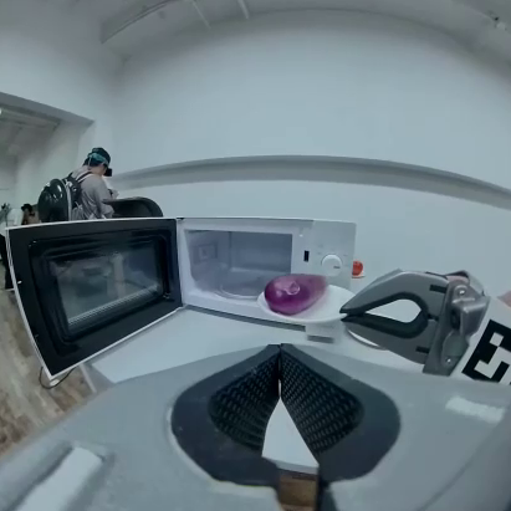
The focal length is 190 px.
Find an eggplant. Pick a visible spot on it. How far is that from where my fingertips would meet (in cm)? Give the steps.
Where the fingertips would meet: pixel (295, 339), depth ≈ 11.0 cm
Eggplant: pixel (294, 294), depth ≈ 20.0 cm
Ahead = object depth − fingertip depth = 20.0 − 11.0 = 9.0 cm
Right of the fingertips ≈ 0.4 cm
Down from the fingertips ≈ -0.9 cm
Total distance = √(ahead² + right² + down²) = √(9.0² + 0.4² + (-0.9)²) = 9.1 cm
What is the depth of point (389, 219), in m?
1.375
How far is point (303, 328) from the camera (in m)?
0.432
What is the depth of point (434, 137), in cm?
109.2
